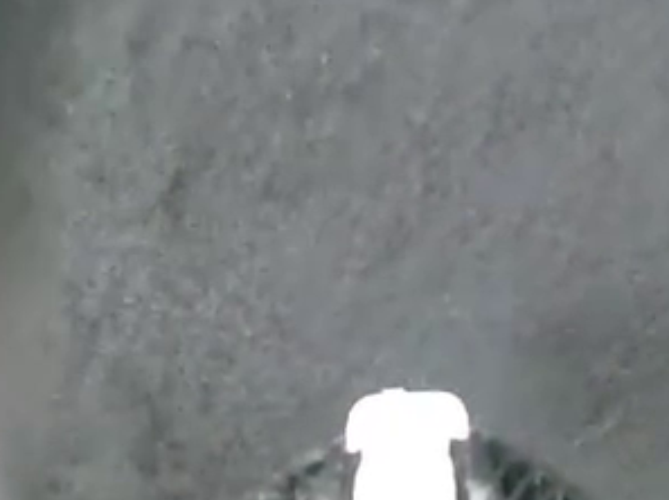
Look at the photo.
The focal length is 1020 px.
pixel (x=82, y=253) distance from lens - 16 cm
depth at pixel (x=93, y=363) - 17 cm
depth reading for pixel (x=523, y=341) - 16 cm
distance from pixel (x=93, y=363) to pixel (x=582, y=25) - 9 cm
